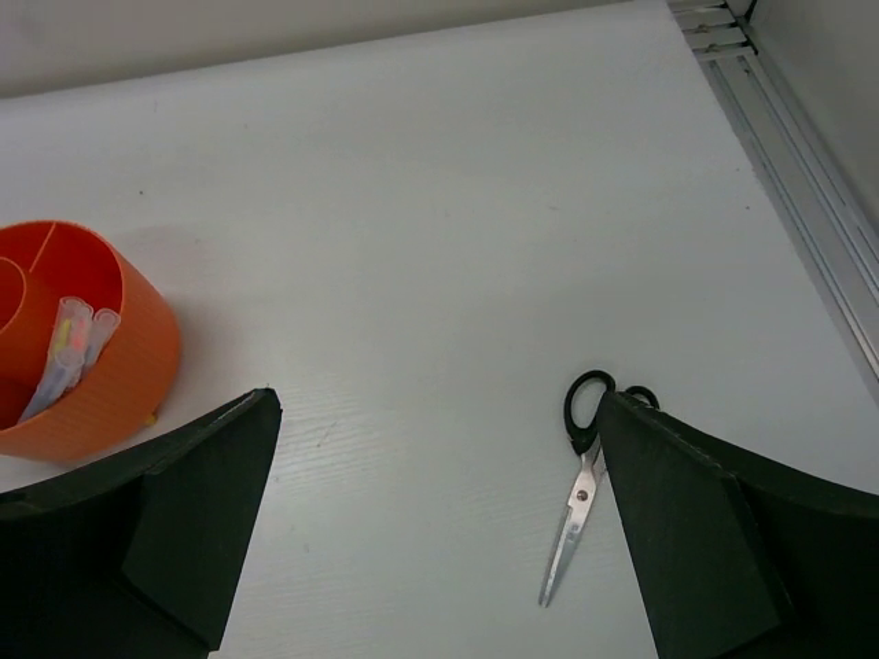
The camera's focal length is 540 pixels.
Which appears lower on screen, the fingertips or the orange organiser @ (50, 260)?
the fingertips
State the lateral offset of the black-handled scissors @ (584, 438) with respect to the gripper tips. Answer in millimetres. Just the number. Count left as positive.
-100
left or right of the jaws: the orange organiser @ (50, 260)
left
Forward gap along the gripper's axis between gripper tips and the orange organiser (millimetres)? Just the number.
183
